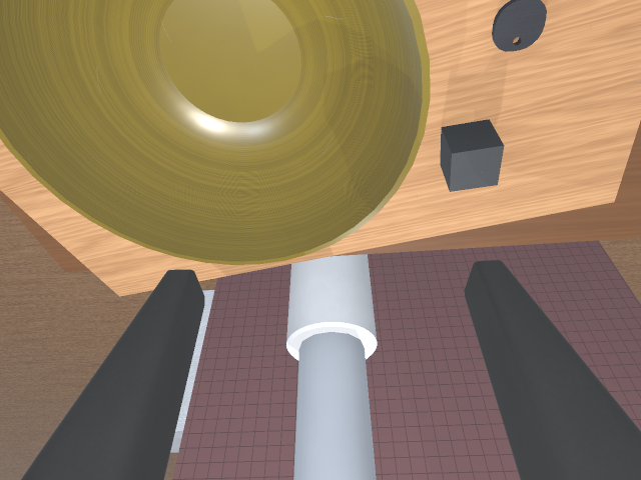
distance from pixel <218, 346> to the key seen at <519, 24> in centimeters? Tell me briefly. -> Somewhere around 61.5 cm.
What's the distance from my viewpoint to the key seen at <519, 24> in centimeters? Answer in a sentence. -> The depth is 19.5 cm.
is the camera less than 10 cm away from the bowl seen at <216, 117> -> no
how far the bowl seen at <216, 117> from the cube seen at <471, 155>
In centimeters, please. Tell me briefly. -> Roughly 14.5 cm in a straight line.
Out of the cube seen at <471, 155> and pixel <61, 130>, which is closer in? Answer in a sentence. -> Pixel <61, 130> is the nearer one.
Pixel <218, 346> or pixel <324, 158>, farther from camera? Answer in a sentence. -> I think pixel <218, 346>.
In terms of distance to the camera, which is greater: pixel <236, 437> or pixel <434, 223>? Answer in a sentence. -> It would be pixel <236, 437>.
From the viewpoint of this shot, is pixel <465, 51> under 14 cm away? -> no
